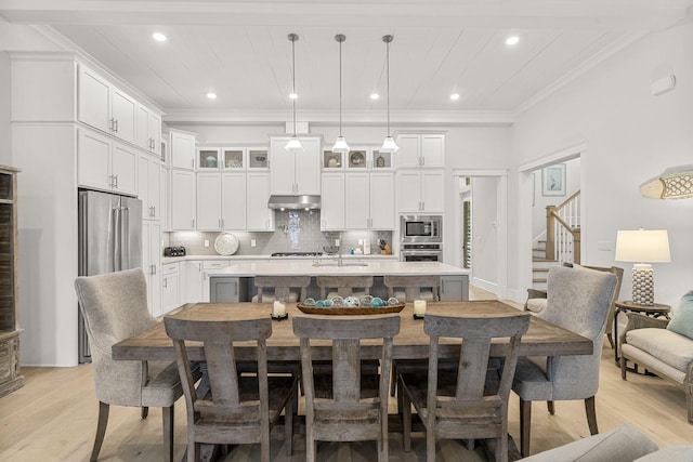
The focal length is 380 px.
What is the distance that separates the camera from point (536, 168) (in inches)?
231

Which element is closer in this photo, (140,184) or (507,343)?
(507,343)

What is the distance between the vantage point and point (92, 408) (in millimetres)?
2779

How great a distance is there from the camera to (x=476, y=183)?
800 cm

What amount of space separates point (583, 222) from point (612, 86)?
157 centimetres

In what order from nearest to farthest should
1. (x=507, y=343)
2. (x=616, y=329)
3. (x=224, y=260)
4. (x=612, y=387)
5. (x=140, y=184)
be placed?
(x=507, y=343)
(x=612, y=387)
(x=616, y=329)
(x=140, y=184)
(x=224, y=260)

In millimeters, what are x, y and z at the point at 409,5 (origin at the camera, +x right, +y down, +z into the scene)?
(522, -1854, 3119)

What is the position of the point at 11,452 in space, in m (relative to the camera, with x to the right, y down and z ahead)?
(-1.96, 1.30, 2.22)

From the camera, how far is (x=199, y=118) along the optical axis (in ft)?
20.3

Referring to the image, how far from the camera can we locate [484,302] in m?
2.78

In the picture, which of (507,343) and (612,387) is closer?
(507,343)

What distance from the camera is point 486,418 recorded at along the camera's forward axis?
70.5 inches

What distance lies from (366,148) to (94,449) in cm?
512

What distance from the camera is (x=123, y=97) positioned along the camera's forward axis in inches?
165

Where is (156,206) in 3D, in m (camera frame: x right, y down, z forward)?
(-2.52, -0.33, 5.03)

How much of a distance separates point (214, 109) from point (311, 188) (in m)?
2.02

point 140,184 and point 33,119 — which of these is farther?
point 140,184

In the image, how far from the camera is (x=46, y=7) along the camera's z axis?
300cm

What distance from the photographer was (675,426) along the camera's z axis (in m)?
2.46

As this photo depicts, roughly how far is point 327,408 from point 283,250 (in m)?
4.93

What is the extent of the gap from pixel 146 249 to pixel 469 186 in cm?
671

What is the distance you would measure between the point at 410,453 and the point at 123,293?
1936 millimetres

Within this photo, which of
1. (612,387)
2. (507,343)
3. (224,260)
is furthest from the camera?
(224,260)
